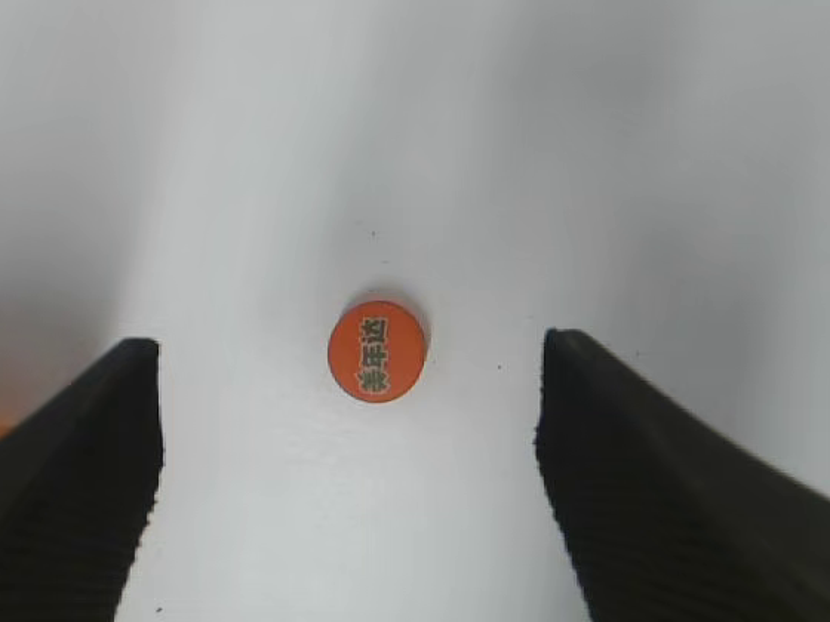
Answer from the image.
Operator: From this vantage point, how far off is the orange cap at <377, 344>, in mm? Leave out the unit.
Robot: 202
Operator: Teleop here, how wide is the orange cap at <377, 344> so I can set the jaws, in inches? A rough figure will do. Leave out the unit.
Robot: 1
